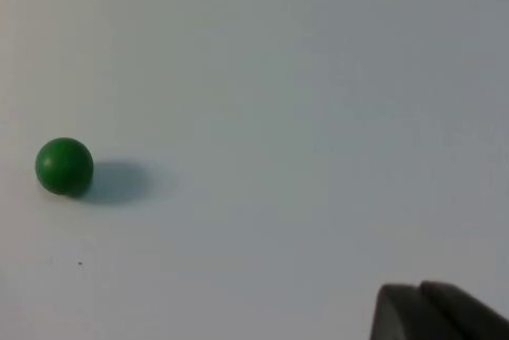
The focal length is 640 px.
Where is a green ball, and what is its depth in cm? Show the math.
Pixel: (64, 163)
Endpoints: (35, 161), (92, 171)
Size in pixels = √((92 - 35)² + (171 - 161)²) = 58 px
Real size ≈ 4.1 cm
Distance = focal length × real size / size in pixels = 640 × 4.1 / 58 = 45.2 cm
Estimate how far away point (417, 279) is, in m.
0.426
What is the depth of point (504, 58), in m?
0.564
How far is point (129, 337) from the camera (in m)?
0.408
